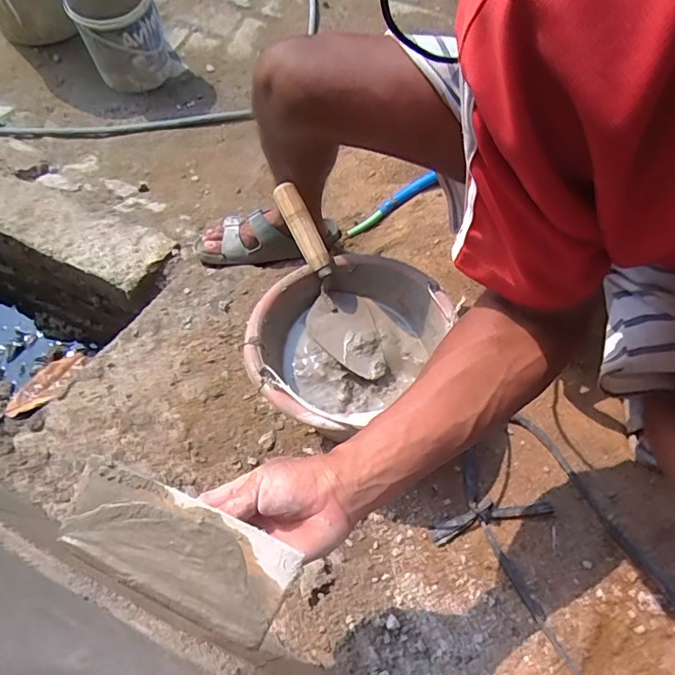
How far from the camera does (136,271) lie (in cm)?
83.8

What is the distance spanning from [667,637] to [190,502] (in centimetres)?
53.0

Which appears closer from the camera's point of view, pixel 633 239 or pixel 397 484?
pixel 633 239

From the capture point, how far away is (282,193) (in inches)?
23.71

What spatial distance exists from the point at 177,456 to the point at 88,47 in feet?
3.01

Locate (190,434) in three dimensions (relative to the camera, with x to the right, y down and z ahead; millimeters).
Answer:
(-199, 131, 659)

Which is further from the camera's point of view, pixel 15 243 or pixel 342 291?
pixel 15 243

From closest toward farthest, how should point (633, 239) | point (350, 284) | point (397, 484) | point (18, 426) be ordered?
point (633, 239)
point (397, 484)
point (350, 284)
point (18, 426)

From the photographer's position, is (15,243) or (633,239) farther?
(15,243)

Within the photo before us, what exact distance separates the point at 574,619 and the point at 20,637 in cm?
52.7

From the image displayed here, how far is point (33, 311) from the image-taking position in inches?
46.62

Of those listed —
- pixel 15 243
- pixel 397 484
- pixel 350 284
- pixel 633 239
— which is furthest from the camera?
pixel 15 243

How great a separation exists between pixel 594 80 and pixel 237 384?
59.0 centimetres

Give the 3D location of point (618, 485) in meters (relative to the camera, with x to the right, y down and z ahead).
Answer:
(0.337, 0.178, 0.583)

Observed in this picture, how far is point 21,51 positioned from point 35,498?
3.700 ft

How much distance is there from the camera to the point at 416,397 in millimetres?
391

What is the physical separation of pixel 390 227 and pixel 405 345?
0.31 m

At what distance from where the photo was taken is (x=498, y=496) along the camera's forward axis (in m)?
0.59

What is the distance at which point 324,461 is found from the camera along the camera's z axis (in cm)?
37.1

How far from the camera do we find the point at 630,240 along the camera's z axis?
0.27 metres

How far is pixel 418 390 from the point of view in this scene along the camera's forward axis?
1.293ft

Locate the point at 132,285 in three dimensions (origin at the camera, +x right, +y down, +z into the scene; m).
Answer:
(-0.347, -0.088, 0.823)

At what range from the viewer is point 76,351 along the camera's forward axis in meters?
1.16
